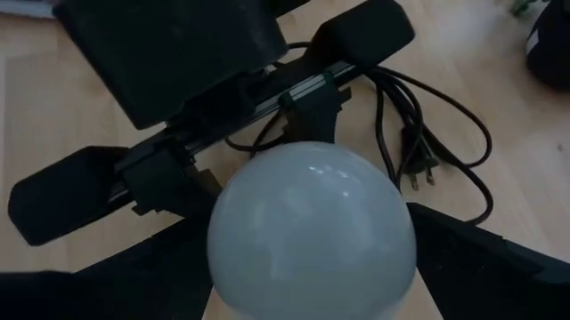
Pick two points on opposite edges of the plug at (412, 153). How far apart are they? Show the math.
True size ≈ 4.5 cm
Edge pixels: (402, 136), (432, 185)
Size in the image = √((432 - 402)² + (185 - 136)²) = 57 px
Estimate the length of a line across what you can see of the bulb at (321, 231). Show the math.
True size ≈ 5.9 cm
Edge pixels: (208, 231), (412, 231)
Size in the image = 412 - 208 = 204 px
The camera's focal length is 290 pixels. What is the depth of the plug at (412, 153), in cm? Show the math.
Depth = focal length · true size / size in the image = 290 · 4.5 / 57 = 22.9 cm
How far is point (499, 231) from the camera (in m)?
0.222
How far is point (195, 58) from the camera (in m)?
0.073
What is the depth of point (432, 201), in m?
0.227
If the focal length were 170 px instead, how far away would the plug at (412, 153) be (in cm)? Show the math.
Depth = focal length · true size / size in the image = 170 · 4.5 / 57 = 13.4 cm
